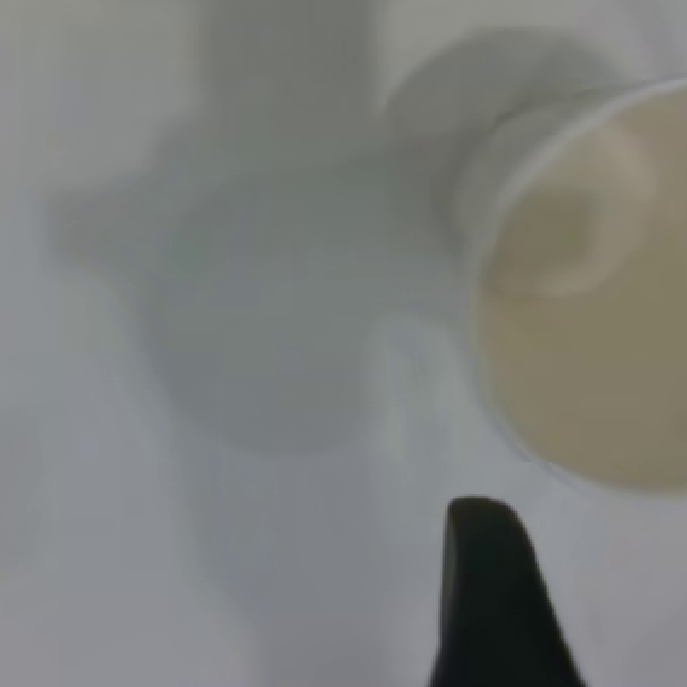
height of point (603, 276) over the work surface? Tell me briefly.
It's 1.6 centimeters up.
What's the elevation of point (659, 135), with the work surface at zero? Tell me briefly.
Its height is 2.4 centimeters.
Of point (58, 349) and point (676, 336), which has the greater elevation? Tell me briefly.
Point (676, 336) is higher.
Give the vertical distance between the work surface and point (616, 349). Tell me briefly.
It's 6.1 centimeters up.
